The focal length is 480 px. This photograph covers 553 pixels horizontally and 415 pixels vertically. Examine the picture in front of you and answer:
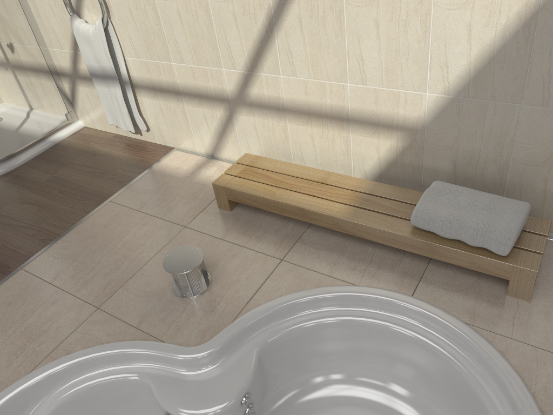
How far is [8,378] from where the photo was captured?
5.19 ft

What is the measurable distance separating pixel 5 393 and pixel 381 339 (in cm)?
124

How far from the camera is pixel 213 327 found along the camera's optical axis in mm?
1630

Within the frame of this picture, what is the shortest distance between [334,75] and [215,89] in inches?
25.2

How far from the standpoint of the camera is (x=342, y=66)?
5.88ft

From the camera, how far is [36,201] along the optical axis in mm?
2416

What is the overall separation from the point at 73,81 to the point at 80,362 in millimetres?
1836

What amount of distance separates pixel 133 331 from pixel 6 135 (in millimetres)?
1649

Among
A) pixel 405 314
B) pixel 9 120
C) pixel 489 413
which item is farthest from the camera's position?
pixel 9 120

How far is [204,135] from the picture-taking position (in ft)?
8.07

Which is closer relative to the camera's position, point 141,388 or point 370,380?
point 141,388

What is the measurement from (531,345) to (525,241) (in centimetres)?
33

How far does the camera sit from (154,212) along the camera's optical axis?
221 cm

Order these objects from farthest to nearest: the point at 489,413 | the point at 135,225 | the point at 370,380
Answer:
the point at 135,225
the point at 370,380
the point at 489,413

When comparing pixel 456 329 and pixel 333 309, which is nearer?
pixel 456 329

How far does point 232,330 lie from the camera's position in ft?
5.20

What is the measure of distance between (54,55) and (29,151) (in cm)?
57

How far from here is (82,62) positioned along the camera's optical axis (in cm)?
265

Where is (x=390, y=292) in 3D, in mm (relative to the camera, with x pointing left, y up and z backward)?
(-384, -287, -1618)

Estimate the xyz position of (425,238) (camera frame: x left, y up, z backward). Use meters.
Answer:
(-0.51, -0.10, -1.63)

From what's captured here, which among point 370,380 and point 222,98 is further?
point 222,98

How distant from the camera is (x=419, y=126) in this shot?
1.77 meters

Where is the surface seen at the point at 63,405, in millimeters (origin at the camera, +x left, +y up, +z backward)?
(701, -653, -1580)
